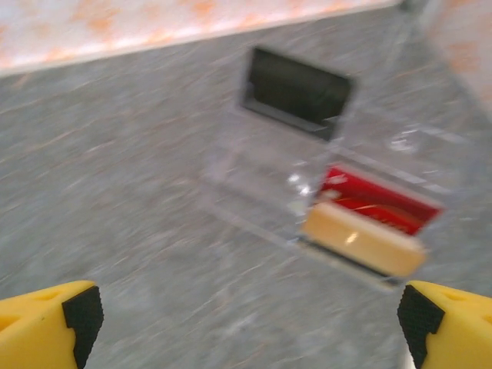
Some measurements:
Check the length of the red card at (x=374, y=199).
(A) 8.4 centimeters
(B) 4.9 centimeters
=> A
